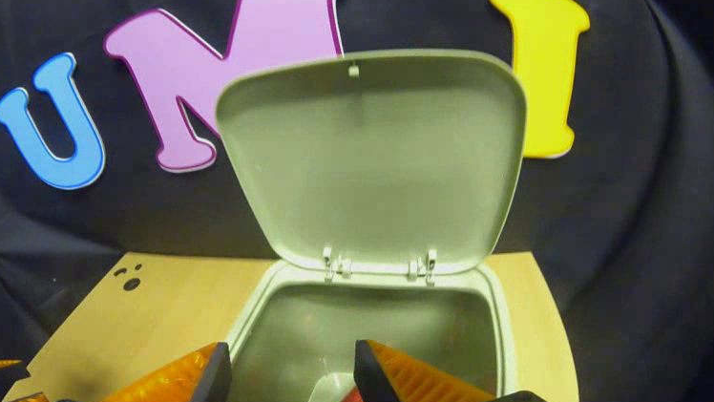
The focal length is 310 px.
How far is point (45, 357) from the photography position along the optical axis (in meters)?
0.341

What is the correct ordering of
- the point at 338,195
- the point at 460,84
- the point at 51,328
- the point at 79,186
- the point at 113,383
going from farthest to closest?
the point at 51,328, the point at 79,186, the point at 113,383, the point at 338,195, the point at 460,84

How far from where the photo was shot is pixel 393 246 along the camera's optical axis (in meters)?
0.243

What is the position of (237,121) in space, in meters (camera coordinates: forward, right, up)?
(0.180, -0.073, 0.058)

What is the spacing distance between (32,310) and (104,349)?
51.3 cm

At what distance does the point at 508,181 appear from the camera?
0.606 feet

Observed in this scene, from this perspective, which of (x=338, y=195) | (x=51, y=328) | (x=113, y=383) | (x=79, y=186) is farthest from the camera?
(x=51, y=328)

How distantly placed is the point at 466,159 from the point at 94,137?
22.22 inches

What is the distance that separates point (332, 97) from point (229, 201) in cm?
41.3

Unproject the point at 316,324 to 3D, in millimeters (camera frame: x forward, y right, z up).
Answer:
(332, -42, -161)

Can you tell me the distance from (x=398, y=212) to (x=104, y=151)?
52.2 cm

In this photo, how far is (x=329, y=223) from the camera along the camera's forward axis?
0.237 metres

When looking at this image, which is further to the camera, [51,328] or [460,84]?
[51,328]

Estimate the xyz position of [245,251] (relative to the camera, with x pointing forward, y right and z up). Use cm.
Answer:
(64.3, -24.2, -12.6)

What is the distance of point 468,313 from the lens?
253 millimetres

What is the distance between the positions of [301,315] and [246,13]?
15.85 inches

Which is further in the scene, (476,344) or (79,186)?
(79,186)

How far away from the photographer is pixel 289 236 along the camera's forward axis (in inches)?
9.93

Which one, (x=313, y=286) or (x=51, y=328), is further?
(x=51, y=328)

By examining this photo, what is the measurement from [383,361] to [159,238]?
686 mm

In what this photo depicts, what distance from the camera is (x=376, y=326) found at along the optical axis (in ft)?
1.073

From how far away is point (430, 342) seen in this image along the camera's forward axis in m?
0.327

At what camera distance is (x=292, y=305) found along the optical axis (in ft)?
0.954
